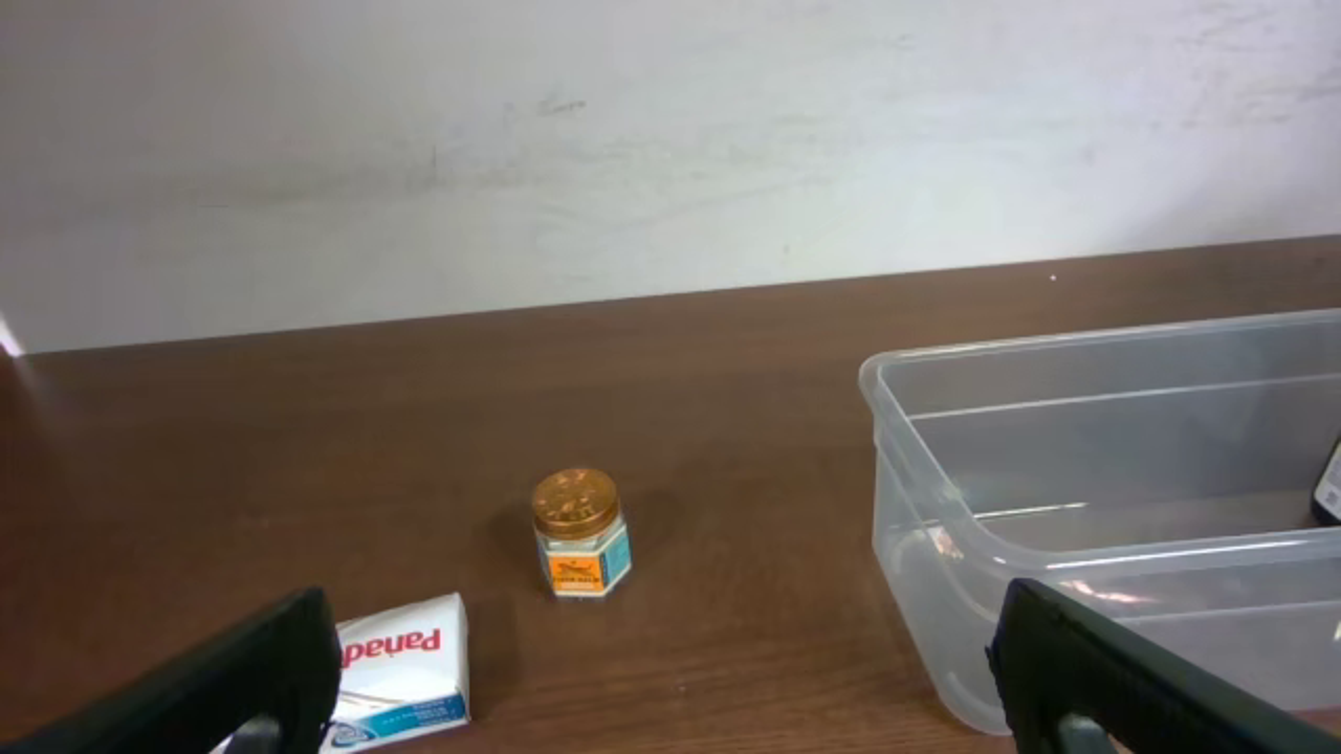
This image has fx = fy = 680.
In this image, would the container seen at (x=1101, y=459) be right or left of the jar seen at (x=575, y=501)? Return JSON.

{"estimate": "right"}

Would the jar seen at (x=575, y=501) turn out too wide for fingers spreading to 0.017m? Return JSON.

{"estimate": true}

